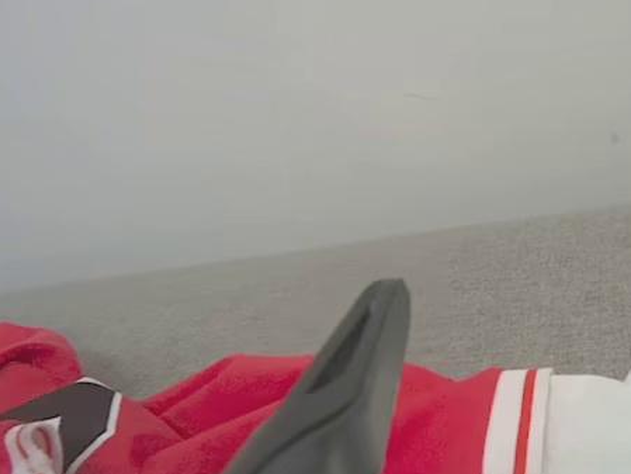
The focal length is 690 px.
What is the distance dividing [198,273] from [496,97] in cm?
24.9

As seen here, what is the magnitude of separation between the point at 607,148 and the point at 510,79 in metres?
0.098

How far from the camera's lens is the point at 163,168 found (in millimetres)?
665

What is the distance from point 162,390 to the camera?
1.093ft

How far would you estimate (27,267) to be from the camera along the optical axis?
2.563 feet

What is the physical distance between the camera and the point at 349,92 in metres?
0.567

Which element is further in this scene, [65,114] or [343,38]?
[65,114]

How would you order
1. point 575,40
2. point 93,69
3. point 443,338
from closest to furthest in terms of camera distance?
point 443,338 → point 575,40 → point 93,69

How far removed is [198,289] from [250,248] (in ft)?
0.769

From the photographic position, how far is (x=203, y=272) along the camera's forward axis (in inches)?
18.59

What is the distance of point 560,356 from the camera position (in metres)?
0.269

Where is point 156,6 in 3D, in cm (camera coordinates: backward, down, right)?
(-58.3, -17.8, -11.9)

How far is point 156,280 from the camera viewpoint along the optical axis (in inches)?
18.98

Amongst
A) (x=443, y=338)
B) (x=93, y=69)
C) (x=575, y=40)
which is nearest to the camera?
(x=443, y=338)

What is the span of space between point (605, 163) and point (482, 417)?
362 mm

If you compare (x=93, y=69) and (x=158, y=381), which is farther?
(x=93, y=69)

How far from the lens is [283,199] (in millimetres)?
644

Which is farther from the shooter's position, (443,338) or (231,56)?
(231,56)

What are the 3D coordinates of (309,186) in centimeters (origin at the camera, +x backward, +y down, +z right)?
(-62.7, -4.2, -0.3)

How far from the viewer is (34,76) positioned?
654mm

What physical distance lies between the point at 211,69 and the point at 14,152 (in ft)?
0.695

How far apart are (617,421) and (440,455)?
0.058 m

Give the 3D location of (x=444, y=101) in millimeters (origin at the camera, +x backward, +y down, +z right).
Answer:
(-545, -105, 99)
